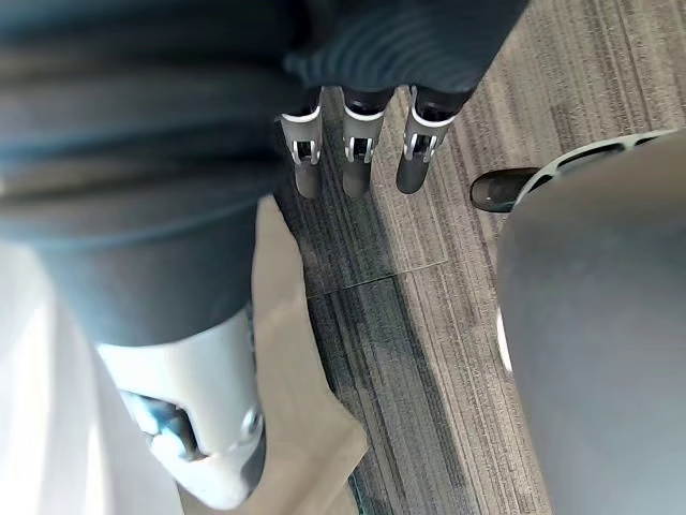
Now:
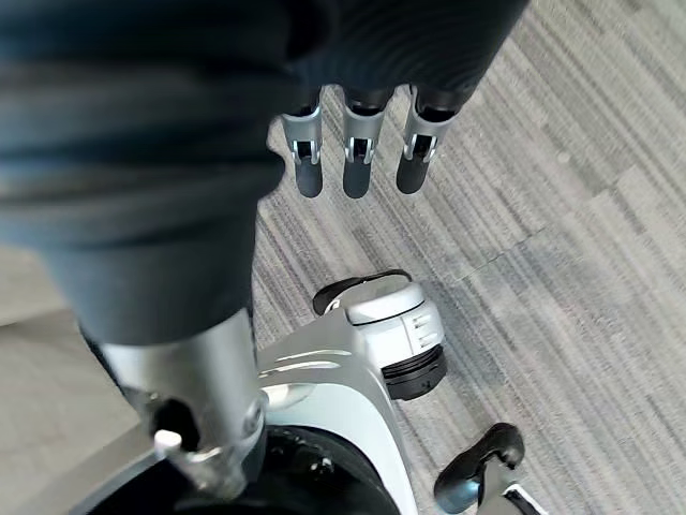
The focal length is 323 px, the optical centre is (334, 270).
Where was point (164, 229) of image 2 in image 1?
on the gripper
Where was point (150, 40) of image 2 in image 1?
on the gripper
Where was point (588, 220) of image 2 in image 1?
out of view
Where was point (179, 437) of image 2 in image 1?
on the gripper
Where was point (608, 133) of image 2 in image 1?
out of view
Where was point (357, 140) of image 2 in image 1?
on the gripper
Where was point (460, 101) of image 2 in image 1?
on the gripper
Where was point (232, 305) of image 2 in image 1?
on the gripper
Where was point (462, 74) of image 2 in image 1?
on the gripper
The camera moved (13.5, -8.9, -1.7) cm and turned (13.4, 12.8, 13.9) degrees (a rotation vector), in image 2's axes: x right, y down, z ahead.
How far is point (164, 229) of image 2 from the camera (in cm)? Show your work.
In image 1: it moves with the camera, so can't triangulate
Depth ≈ 5.1 cm
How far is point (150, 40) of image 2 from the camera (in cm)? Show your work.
In image 1: it moves with the camera, so can't triangulate
Depth ≈ 4.0 cm
